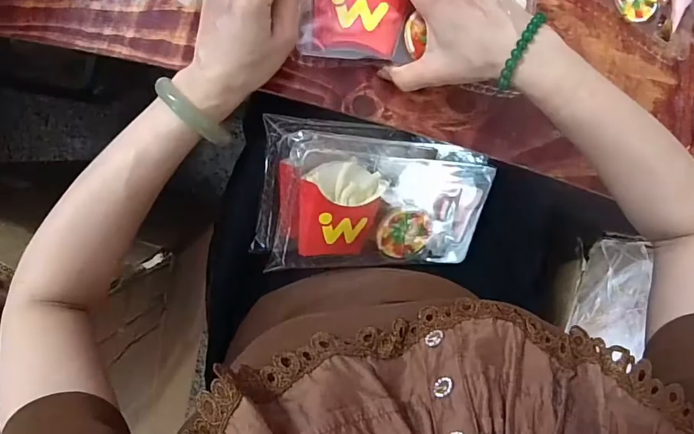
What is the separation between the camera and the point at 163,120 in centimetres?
29.5

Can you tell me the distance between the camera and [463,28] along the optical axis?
30.8 centimetres

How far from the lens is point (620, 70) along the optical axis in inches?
15.66

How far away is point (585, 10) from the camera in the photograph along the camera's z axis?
0.386m

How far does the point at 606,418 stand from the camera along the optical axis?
0.182m

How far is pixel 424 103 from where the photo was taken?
1.275 feet

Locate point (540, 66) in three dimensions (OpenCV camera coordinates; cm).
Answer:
(13.3, -10.4, 29.4)

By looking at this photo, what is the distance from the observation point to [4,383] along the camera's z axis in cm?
22.9

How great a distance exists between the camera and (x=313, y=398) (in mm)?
226

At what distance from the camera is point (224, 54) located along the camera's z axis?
0.946 ft
